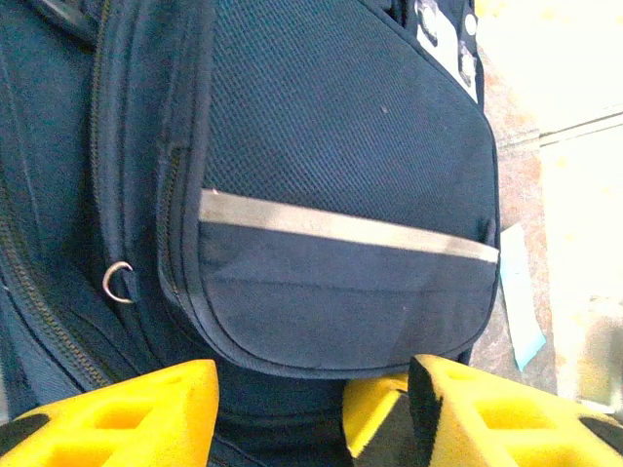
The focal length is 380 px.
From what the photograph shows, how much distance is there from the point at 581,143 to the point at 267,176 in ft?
2.561

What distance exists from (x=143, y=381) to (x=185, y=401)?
0.42 inches

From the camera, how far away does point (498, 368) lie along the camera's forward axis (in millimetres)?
448

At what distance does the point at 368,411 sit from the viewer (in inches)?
6.35

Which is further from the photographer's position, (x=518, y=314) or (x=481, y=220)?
(x=518, y=314)

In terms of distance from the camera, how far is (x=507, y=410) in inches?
2.78

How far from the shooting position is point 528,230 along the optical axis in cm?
58.8

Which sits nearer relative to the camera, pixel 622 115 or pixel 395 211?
pixel 395 211

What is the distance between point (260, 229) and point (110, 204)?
46 mm

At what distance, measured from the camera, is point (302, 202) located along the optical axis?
13.7cm

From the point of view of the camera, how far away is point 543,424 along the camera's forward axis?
0.063 meters

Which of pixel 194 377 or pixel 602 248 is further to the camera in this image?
pixel 602 248

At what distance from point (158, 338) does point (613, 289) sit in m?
0.725

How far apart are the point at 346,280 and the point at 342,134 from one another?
0.058m

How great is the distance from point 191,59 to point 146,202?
0.152 ft

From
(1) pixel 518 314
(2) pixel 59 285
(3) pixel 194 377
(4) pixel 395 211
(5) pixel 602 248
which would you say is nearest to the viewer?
(3) pixel 194 377

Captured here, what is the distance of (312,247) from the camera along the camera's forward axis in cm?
13.9

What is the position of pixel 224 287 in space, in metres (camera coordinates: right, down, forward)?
(-0.027, 0.017, 0.119)

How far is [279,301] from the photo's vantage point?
13.2cm

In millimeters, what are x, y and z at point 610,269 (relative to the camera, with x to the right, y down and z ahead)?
(486, 59, 622)

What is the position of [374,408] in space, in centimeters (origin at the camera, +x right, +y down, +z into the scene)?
(2.6, 7.3, 15.8)

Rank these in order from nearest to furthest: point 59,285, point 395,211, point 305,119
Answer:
point 59,285 → point 305,119 → point 395,211

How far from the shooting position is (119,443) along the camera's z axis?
0.192 ft
